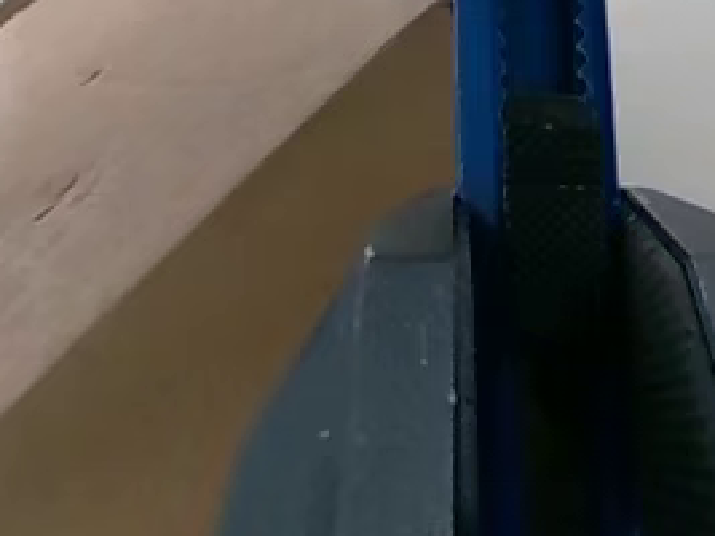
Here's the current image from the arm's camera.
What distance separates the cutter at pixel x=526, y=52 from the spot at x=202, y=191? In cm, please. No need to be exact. about 5 centimeters
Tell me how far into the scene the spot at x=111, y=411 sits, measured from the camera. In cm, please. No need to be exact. about 14 centimeters
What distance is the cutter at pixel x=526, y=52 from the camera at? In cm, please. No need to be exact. about 10 centimeters
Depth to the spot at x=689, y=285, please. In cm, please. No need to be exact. about 7 centimeters
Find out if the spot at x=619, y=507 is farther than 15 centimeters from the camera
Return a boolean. false
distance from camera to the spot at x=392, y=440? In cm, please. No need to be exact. about 6 centimeters
